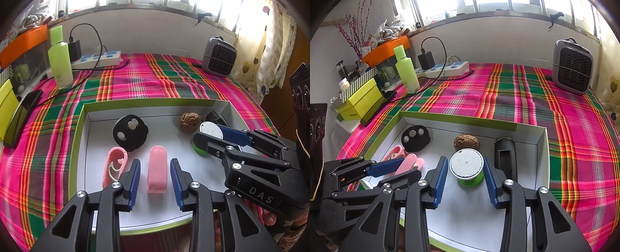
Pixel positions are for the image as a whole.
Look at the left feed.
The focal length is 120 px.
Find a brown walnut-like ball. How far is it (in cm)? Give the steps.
Position in the image: (189, 122)
Endpoints: (190, 112), (190, 133)
Span in the image = 133 - 112 = 21 px
Actual span ≈ 2.9 cm
Depth = focal length * actual span / span in the image = 120 * 2.9 / 21 = 16.6 cm
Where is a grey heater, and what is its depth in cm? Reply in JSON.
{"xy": [220, 57], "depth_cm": 28.5}
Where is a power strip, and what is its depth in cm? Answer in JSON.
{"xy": [97, 58], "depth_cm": 26.6}
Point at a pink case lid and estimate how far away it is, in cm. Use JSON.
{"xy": [157, 171], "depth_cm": 10.8}
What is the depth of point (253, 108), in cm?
26.5
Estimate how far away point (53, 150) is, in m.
0.123
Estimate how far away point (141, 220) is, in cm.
9.6
